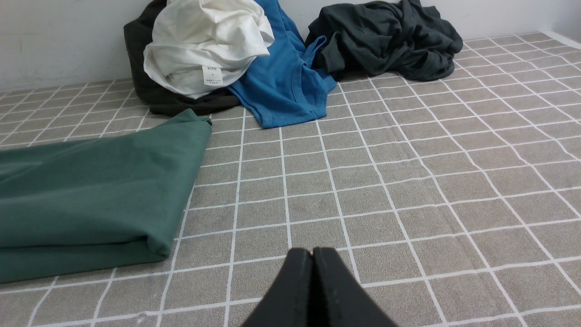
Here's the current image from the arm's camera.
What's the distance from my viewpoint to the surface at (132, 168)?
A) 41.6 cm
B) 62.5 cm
A
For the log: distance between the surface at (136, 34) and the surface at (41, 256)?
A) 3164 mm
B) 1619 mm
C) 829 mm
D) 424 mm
D
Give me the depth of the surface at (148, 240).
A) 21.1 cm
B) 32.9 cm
B
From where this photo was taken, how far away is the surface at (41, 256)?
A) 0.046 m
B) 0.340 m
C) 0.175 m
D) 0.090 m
B
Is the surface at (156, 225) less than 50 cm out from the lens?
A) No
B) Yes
B
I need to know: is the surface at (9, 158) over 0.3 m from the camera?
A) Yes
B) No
A
